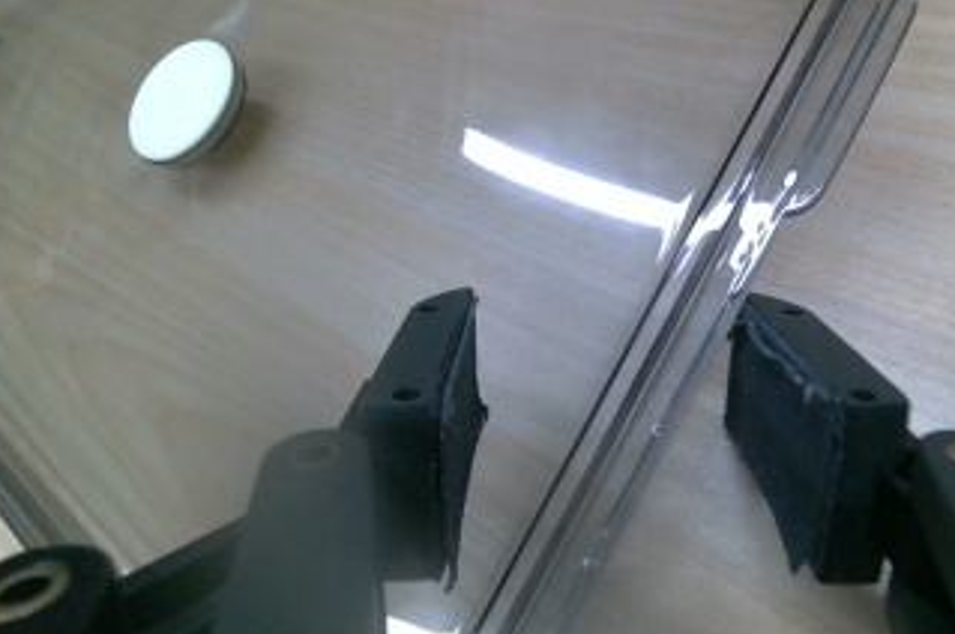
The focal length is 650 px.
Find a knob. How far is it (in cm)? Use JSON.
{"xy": [187, 103], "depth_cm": 17.1}
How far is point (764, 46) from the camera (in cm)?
13.6
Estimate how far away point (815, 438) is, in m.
0.072
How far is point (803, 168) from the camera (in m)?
0.123
